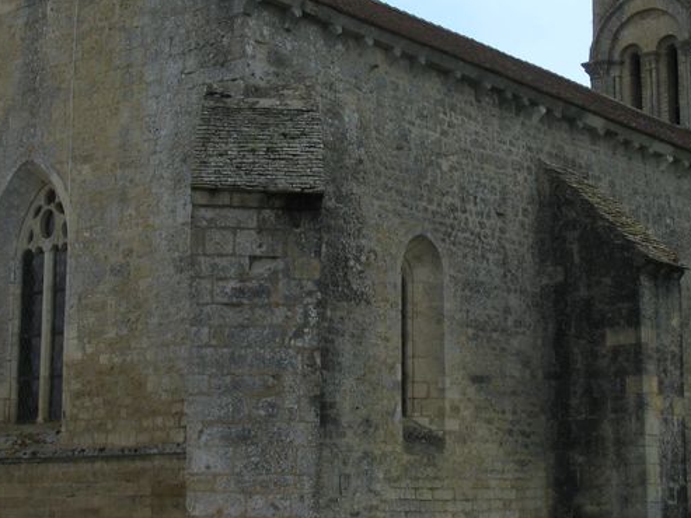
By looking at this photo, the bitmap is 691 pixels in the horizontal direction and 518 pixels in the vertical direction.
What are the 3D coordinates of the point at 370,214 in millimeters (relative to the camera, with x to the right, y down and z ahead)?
(327, -571, 18017)

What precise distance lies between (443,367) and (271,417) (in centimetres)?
572

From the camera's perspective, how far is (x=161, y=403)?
53.9 feet

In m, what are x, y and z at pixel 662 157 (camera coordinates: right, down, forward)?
(5.56, -1.78, 24.18)

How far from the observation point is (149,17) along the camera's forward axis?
693 inches

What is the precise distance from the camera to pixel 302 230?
14179mm

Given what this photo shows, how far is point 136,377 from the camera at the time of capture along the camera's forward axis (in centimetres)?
1677

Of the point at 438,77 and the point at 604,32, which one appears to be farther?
the point at 604,32

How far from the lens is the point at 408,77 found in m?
18.9

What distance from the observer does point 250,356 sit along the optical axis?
1386 centimetres

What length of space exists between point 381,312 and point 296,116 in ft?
12.1

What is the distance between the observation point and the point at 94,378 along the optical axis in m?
17.3

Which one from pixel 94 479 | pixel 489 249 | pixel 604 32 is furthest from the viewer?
pixel 604 32

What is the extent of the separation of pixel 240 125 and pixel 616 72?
73.2 feet

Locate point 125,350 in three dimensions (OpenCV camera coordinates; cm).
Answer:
(-262, 109, 1698)

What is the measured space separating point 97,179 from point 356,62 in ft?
11.9

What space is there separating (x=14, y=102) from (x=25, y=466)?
496 cm

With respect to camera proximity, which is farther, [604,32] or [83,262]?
[604,32]

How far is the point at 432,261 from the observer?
760 inches

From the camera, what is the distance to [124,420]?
661 inches

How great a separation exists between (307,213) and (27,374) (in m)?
6.31

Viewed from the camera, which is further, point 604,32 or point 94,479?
point 604,32

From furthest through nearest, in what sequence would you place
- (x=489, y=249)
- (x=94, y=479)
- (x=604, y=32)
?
(x=604, y=32)
(x=489, y=249)
(x=94, y=479)
